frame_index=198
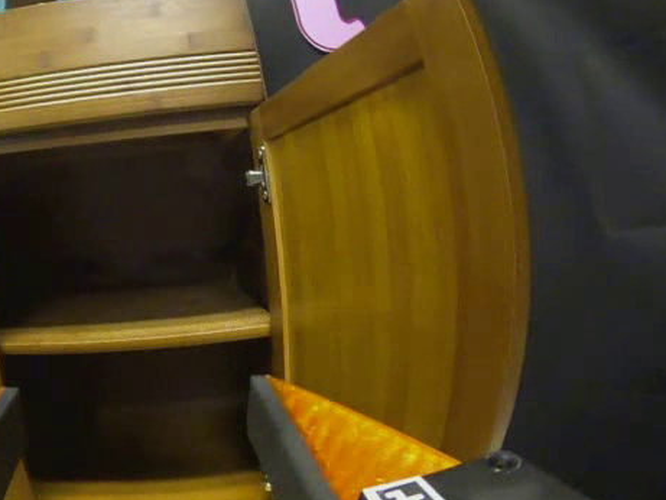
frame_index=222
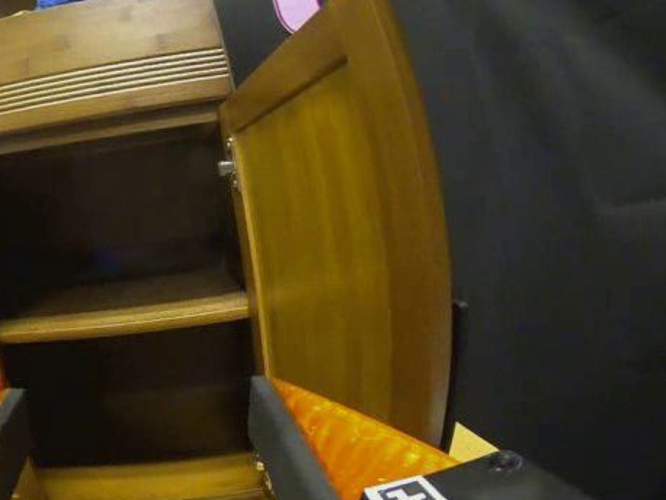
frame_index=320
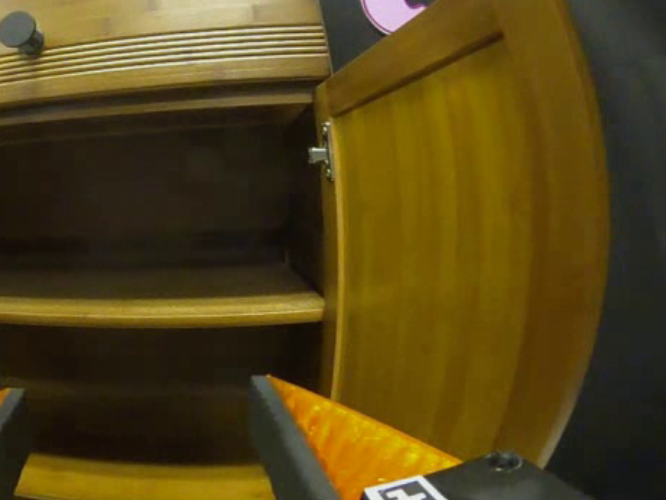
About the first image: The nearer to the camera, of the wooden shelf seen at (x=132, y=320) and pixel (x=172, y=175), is the wooden shelf seen at (x=132, y=320).
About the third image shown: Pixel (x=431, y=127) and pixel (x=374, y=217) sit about 0.10 m from each other.
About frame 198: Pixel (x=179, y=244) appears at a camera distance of 0.74 m.
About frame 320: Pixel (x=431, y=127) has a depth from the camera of 0.23 m.
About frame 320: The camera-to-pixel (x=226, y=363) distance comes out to 0.77 m.
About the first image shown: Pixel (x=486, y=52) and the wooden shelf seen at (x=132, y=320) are 0.44 m apart.
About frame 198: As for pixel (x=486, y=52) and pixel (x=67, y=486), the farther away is pixel (x=67, y=486).
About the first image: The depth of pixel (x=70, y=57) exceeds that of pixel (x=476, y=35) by 0.17 m.
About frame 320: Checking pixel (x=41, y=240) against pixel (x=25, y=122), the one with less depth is pixel (x=25, y=122).
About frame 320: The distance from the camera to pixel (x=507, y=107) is 0.17 m.
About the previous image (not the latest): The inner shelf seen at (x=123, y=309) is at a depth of 0.46 m.
